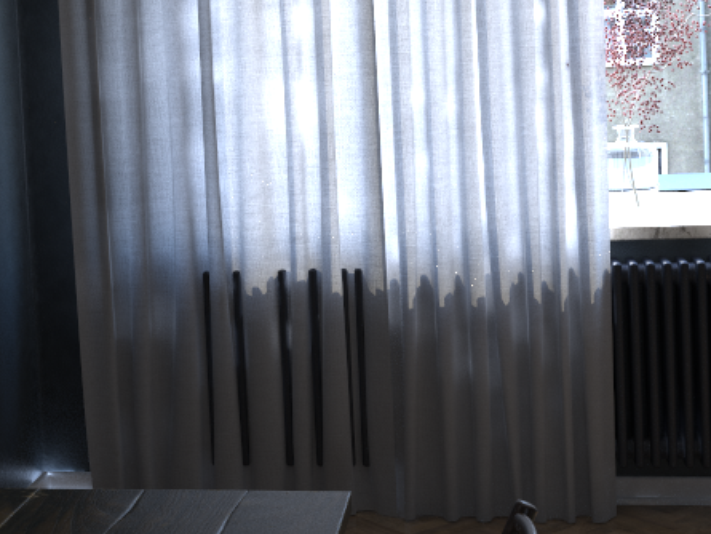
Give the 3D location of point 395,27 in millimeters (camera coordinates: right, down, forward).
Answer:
(115, -687, 4070)

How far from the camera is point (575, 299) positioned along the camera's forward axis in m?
4.20

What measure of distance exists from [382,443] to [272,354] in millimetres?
418

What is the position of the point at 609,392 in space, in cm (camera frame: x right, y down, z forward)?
(73, 36, 423)

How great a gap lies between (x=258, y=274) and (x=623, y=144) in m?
1.15

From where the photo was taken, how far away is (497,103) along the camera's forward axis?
4.09 metres

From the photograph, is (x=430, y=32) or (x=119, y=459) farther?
(x=119, y=459)

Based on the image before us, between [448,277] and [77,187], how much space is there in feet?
3.76

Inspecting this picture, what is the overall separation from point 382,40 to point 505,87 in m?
0.38

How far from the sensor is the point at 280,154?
13.9 ft

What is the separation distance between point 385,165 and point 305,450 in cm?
89

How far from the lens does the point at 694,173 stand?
4486 millimetres

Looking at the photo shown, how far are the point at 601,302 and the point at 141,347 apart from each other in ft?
4.48

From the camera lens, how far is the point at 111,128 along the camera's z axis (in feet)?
14.0

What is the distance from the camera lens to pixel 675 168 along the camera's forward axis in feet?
14.7

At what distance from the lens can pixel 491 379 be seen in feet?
13.9

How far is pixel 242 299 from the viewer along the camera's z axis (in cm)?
430

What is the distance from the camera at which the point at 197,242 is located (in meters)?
4.30

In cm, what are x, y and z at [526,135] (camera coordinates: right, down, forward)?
(48, -38, 408)

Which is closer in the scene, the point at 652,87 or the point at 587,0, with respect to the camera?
the point at 587,0
